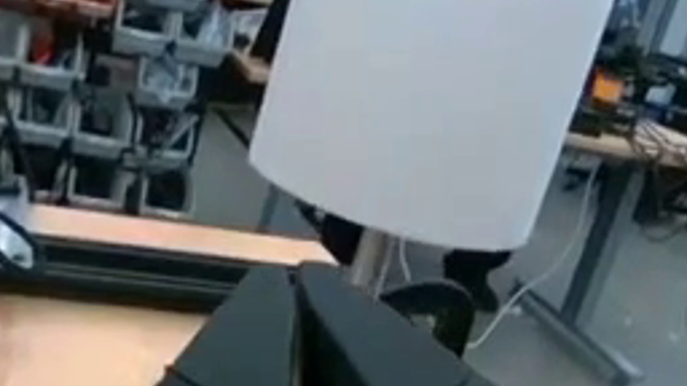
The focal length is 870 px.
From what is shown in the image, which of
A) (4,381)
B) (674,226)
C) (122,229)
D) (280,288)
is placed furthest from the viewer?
(674,226)

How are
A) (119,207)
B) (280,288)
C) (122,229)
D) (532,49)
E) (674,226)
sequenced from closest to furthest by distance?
(280,288) < (532,49) < (122,229) < (119,207) < (674,226)

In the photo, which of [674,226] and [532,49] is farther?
[674,226]

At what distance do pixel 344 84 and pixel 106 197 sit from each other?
1929 millimetres

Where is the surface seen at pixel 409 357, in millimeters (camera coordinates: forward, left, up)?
(80, -5, -14)

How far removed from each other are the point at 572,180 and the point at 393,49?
3.611 m

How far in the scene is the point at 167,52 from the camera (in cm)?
212.9

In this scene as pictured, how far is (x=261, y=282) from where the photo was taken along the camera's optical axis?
98mm

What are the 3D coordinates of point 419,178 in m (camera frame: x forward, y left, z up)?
(0.420, -0.034, 0.007)

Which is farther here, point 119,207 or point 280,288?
point 119,207

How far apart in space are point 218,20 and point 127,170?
0.458 meters

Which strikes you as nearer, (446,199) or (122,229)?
(446,199)

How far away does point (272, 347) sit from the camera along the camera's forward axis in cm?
8.0

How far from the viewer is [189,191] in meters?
2.382

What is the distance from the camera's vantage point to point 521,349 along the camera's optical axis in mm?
2906

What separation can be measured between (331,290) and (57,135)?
2165 millimetres

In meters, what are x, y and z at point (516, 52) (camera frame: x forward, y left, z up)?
(0.413, -0.077, 0.065)

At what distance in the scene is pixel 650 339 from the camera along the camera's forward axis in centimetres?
330.7

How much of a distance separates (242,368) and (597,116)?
280.1cm

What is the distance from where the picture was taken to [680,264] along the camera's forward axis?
14.117ft

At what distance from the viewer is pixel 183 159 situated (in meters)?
2.308

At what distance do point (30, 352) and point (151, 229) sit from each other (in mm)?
259

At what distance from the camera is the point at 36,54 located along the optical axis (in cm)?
205.5
